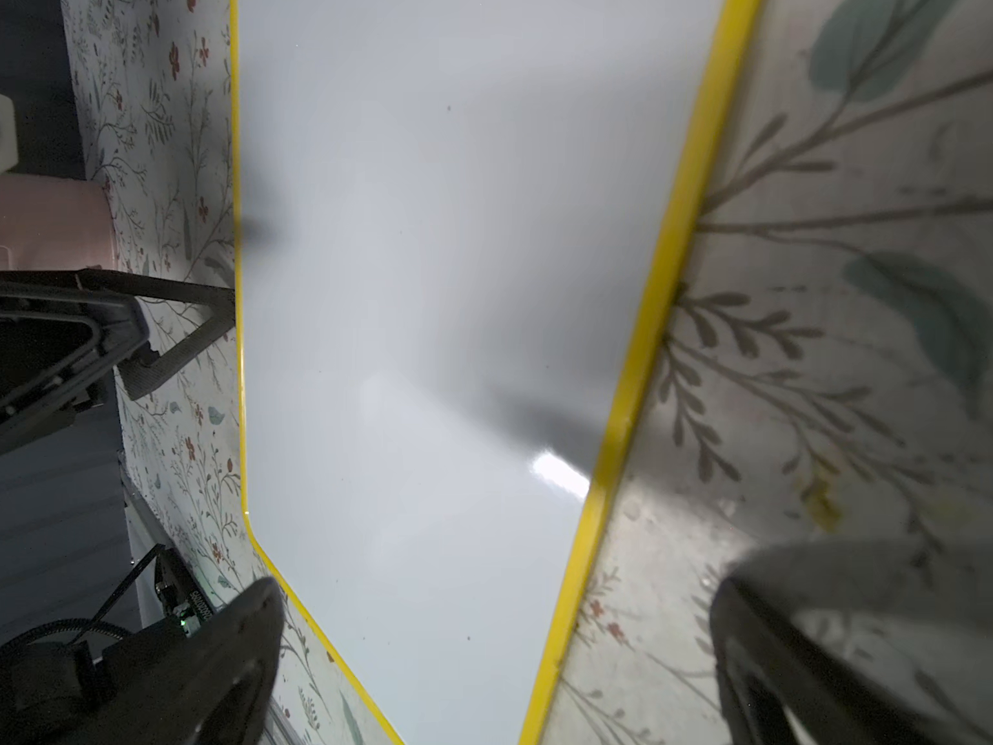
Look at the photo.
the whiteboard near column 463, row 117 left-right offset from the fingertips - 1.2 centimetres to the left
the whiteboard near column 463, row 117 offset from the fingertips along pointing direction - 7.1 centimetres
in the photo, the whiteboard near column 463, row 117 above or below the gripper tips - above
